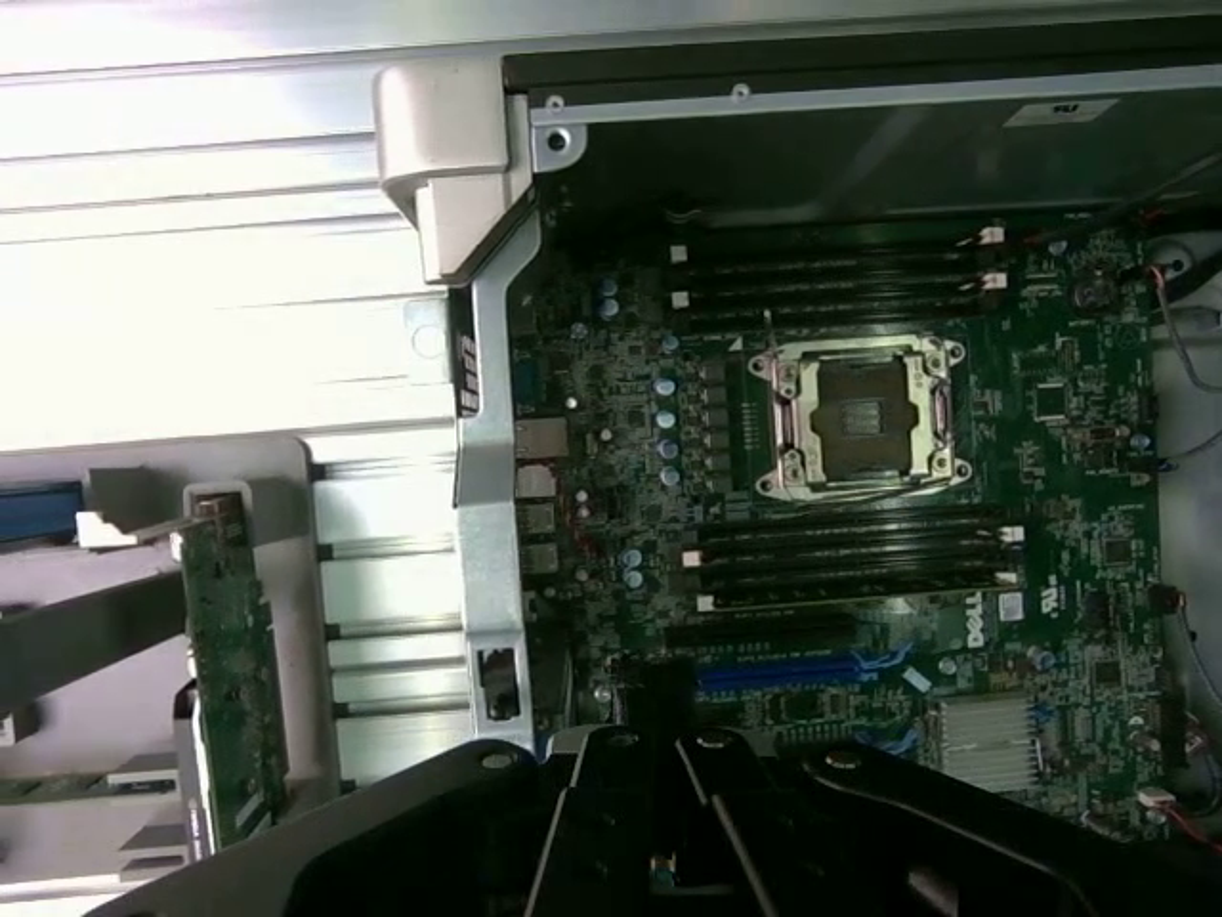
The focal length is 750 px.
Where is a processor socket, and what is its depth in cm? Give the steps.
Location: (860, 402)
Opposite edges: (771, 423), (949, 412)
Size in the image = √((949 − 771)² + (423 − 412)²) = 178 px
Actual size ≈ 8.4 cm
Distance = focal length × actual size / size in the image = 750 × 8.4 / 178 = 35.4 cm
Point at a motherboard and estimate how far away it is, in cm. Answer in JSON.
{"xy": [837, 467], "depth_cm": 35.1}
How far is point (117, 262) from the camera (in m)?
0.364
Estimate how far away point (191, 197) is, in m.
0.363
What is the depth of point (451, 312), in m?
0.215
